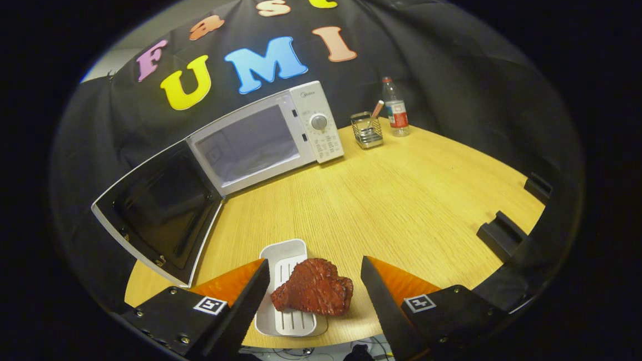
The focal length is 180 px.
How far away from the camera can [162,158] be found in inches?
10.99

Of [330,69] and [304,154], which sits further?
[330,69]

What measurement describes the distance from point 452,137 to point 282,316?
82.8cm

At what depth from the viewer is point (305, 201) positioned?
363mm

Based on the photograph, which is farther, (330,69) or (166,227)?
(330,69)

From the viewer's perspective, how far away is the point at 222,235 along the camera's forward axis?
1.123 feet

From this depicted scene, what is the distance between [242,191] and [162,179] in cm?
25.9

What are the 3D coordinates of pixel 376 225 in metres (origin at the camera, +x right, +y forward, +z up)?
(0.081, 0.246, -0.073)

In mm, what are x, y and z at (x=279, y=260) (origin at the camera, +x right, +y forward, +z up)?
(-58, 231, -129)

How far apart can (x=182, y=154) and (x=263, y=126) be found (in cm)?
22.8

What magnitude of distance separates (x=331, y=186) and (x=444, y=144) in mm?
320

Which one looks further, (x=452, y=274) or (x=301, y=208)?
(x=301, y=208)

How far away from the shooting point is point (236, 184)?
49.1cm

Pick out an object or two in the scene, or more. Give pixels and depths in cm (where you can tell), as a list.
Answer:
- round wooden table [400, 194]: 28.7 cm
- wire holder [367, 130]
- reddish-brown steak [314, 287]
- small white ridged tray [285, 253]: 23.1 cm
- white microwave [266, 136]: 44.8 cm
- clear plastic bottle [396, 107]

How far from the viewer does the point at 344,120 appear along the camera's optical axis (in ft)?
2.756

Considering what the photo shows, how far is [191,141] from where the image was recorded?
38.2cm

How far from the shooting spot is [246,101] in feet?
2.398

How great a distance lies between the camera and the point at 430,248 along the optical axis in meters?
0.178
